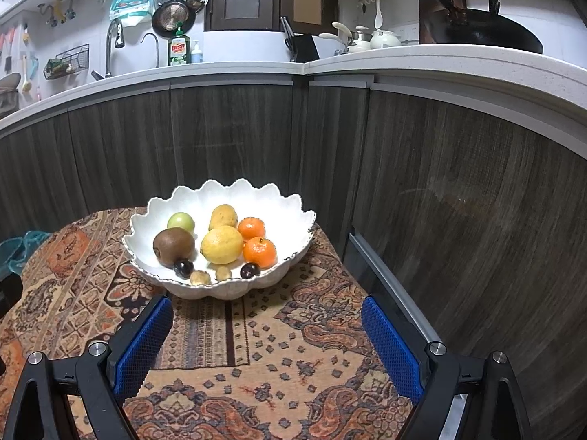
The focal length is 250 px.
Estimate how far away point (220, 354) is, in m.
0.242
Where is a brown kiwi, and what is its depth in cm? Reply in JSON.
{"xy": [173, 245], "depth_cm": 33.5}
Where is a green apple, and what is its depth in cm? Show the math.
Location: (180, 221)
Endpoints: (169, 218), (195, 225)
Size in the image = √((195 − 169)² + (225 − 218)²) = 27 px
Physical size ≈ 4.4 cm
Depth = focal length × physical size / size in the image = 250 × 4.4 / 27 = 40.7 cm
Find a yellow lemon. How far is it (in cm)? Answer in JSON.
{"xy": [221, 244], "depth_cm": 33.3}
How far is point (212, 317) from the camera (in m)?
0.286
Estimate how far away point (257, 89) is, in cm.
71.7
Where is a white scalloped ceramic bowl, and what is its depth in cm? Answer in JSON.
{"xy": [222, 196], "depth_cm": 47.6}
